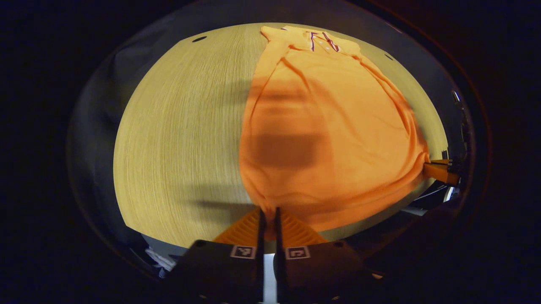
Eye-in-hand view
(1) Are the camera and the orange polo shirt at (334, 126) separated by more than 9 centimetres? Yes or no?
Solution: Yes
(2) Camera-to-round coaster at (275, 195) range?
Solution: Not in view
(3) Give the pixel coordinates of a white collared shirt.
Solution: Can't see any white collared shirt
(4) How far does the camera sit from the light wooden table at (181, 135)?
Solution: 15.9 centimetres
